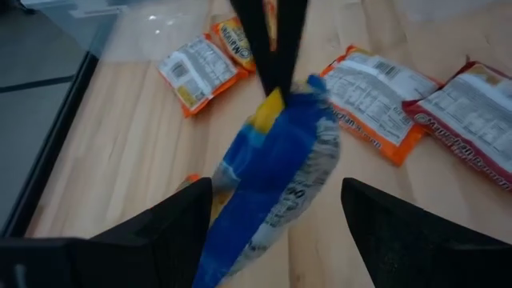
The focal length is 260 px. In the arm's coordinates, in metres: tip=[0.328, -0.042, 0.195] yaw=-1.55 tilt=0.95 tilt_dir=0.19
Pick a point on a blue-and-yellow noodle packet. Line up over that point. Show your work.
Blue-and-yellow noodle packet: at (278, 164)
Where the gripper would land: (281, 191)
Gap right in the image ≈ 0.001 m
Gap up in the image ≈ 0.004 m
Image right, in the arm's axes = (cos(yaw), sin(yaw)) = (cos(-1.55), sin(-1.55)) = (0.021, -1.000)
Image up, in the arm's axes = (-sin(yaw), cos(yaw)) = (1.000, 0.021)
Move = gap right × image right + gap up × image up = 0.001 × (0.021, -1.000) + 0.004 × (1.000, 0.021) = (0.004, -0.001) m
New position = tip + move = (0.328, -0.042) + (0.004, -0.001) = (0.332, -0.043) m
Length of the move = √(0.004² + (-0.001)²) = 0.004 m
Lined up before the move (within 0.02 m)? 0.004 < 0.02, so yes
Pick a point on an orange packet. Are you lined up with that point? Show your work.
Orange packet: at (370, 83)
Where the gripper would land: (281, 191)
Gap right in the image ≈ 0.096 m
Gap up in the image ≈ 0.194 m
Image right, in the arm's axes = (cos(yaw), sin(yaw)) = (cos(-1.55), sin(-1.55)) = (0.021, -1.000)
Image up, in the arm's axes = (-sin(yaw), cos(yaw)) = (1.000, 0.021)
Move = gap right × image right + gap up × image up = 0.096 × (0.021, -1.000) + 0.194 × (1.000, 0.021) = (0.196, -0.092) m
New position = tip + move = (0.328, -0.042) + (0.196, -0.092) = (0.524, -0.134) m
Length of the move = √(0.196² + (-0.092)²) = 0.217 m
Lined up (within 0.02 m)? 0.217 ≥ 0.02, so no
